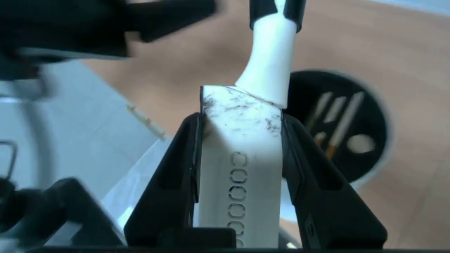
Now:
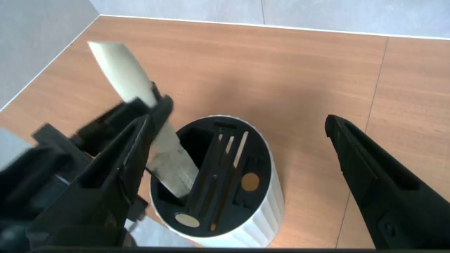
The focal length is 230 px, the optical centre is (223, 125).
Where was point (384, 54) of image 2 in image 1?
out of view
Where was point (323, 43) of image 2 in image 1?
[429, 19]
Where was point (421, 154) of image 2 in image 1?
out of view
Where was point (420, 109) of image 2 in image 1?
out of view
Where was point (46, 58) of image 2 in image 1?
out of view
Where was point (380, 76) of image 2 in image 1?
out of view
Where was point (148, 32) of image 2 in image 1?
out of view
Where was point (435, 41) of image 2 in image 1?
out of view
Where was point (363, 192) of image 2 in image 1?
on the gripper
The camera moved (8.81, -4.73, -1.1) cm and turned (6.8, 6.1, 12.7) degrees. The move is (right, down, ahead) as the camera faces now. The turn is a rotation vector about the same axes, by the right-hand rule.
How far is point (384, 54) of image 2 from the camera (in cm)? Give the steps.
Same point in image 1: out of view, so can't triangulate
Depth by eye ≈ 51.5 cm
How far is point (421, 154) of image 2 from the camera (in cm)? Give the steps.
Same point in image 1: out of view, so can't triangulate
Depth by eye ≈ 38.7 cm
